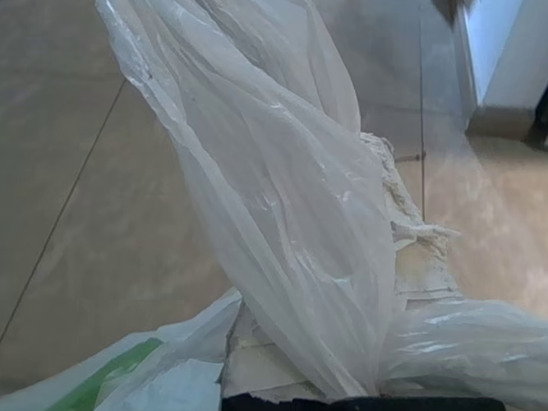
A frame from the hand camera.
> hey which is further back, pixel column 356, row 24 or pixel column 149, row 158
Pixel column 356, row 24.
> Please report the distance between the lens and pixel column 56, row 316. Roughly is fine.
811 mm.
> How far away does pixel column 112, row 332 sit from the point where this was shot? Roughly is fine.
793 mm.
> Range to pixel column 504, row 62? Roughly is fine.
880 mm.
> Estimate depth: pixel column 80, row 168. Roughly is fine.
972 mm.
> For this image, determine the depth of pixel column 120, row 194. Roughly is fine.
937 mm.
